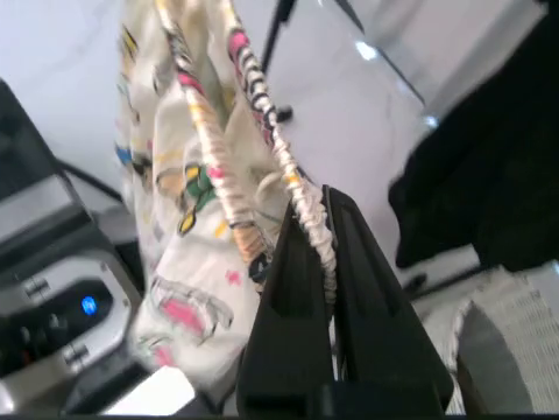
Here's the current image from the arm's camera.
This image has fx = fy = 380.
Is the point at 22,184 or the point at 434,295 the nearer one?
The point at 22,184.
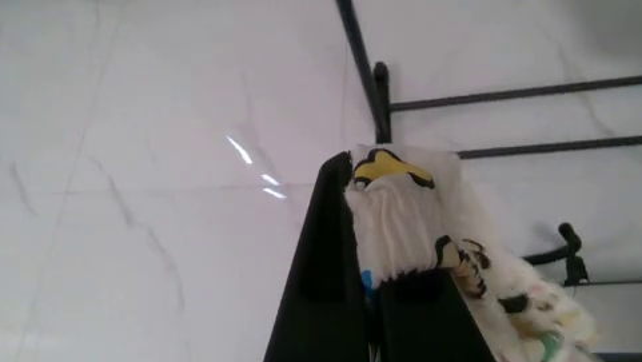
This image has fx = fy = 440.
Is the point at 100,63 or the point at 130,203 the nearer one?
The point at 130,203.
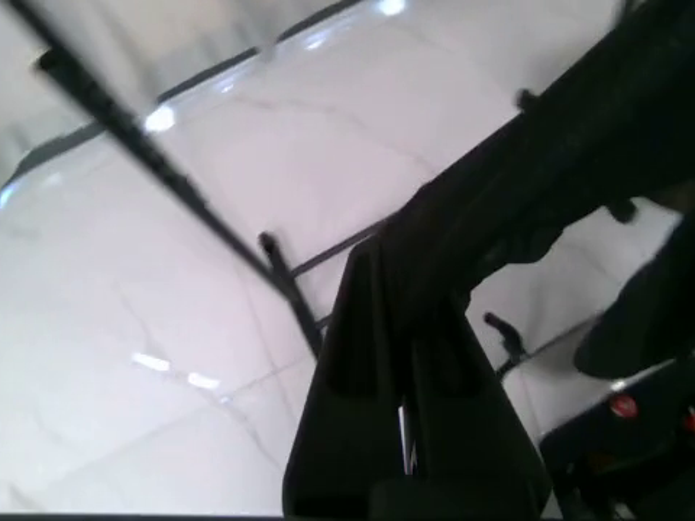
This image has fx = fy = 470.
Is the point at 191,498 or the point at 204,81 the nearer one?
The point at 191,498.
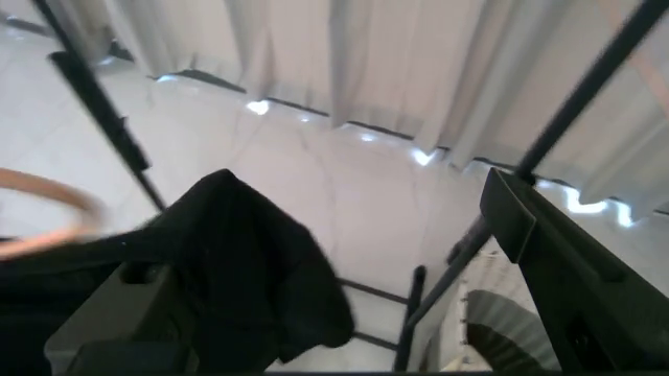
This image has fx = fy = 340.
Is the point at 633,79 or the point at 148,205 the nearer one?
The point at 633,79.
